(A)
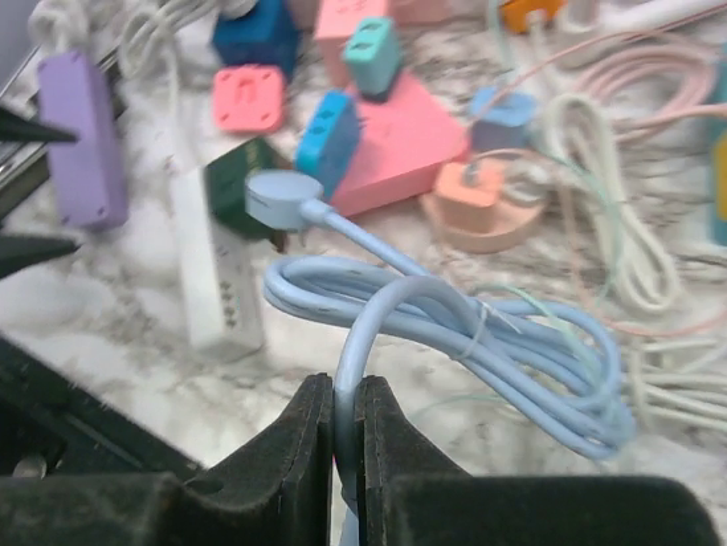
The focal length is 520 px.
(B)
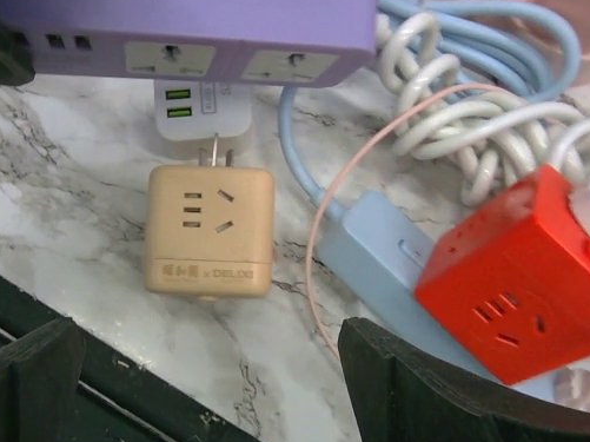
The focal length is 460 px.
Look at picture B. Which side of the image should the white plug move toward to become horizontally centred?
right
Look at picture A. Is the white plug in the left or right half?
left
